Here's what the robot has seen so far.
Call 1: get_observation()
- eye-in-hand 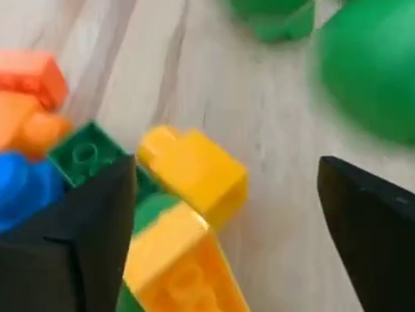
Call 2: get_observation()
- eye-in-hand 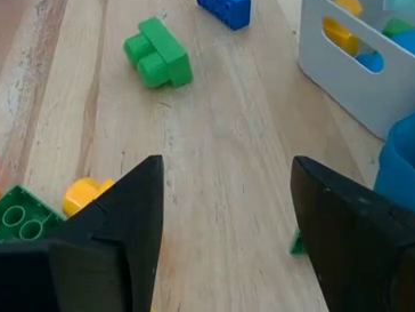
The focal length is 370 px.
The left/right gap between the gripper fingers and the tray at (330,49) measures 8.6 centimeters to the right.
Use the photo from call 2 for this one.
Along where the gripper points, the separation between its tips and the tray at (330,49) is 17.0 centimeters.
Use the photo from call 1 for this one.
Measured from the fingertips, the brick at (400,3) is 6.8 centimeters away.
